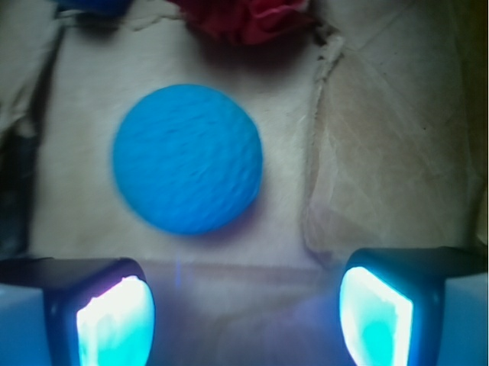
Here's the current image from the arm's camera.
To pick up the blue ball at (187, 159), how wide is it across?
I'd put it at 3.8 centimetres.

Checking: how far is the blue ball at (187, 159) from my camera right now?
The blue ball at (187, 159) sits about 6.1 centimetres away.

